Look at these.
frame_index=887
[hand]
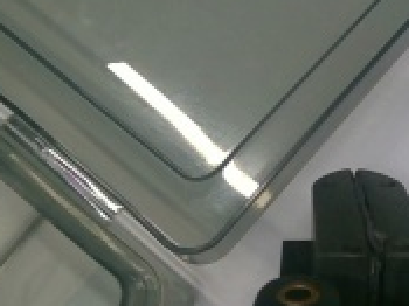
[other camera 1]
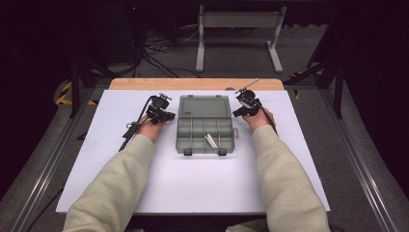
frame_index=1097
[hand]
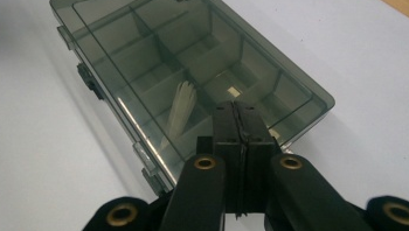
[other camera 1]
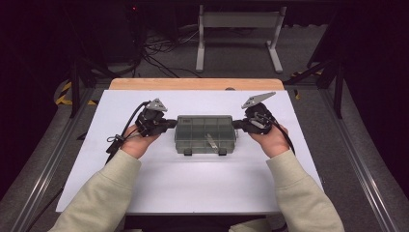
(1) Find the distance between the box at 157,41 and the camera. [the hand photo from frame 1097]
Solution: ~8.9 inches
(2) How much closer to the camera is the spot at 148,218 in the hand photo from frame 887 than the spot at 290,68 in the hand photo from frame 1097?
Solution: 2.7 inches
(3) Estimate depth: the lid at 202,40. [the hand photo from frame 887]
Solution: ~5.7 inches
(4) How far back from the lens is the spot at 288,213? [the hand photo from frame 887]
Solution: ~4.9 inches
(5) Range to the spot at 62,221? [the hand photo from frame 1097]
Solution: ~8.1 inches
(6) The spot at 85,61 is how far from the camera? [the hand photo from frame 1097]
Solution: ~8.4 inches
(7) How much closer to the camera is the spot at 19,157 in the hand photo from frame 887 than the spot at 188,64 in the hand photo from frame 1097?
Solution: 4.5 inches
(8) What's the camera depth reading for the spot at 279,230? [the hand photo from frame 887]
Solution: ~4.9 inches
